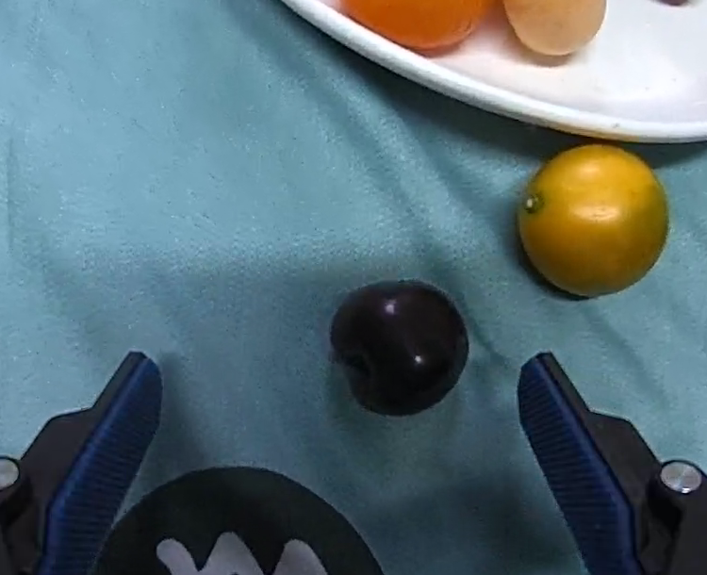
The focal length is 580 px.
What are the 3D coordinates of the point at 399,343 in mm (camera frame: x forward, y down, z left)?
(124, 12, -10)

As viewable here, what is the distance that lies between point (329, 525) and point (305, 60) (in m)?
0.125

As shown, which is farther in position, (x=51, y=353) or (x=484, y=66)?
(x=484, y=66)

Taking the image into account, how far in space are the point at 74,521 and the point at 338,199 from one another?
10.2 cm

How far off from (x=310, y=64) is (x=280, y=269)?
0.200ft

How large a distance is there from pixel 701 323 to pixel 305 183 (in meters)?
0.123

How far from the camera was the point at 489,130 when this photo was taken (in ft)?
0.520

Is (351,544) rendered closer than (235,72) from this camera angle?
Yes

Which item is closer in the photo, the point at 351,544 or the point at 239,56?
the point at 351,544

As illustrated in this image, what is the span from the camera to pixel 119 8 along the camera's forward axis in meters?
0.158

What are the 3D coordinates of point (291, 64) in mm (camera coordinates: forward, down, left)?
(158, -64, 18)

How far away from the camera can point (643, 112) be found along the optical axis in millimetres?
156

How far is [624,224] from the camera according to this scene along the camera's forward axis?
0.408 feet

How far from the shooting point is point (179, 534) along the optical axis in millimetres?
124

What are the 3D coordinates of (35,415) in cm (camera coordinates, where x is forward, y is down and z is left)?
(12.7, 3.4, 7.8)

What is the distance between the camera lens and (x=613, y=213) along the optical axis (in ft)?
0.406

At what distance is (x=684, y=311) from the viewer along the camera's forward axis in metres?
0.152

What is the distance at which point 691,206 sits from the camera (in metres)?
0.160

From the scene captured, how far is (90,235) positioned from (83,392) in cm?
4.1

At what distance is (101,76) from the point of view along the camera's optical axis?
0.151 m
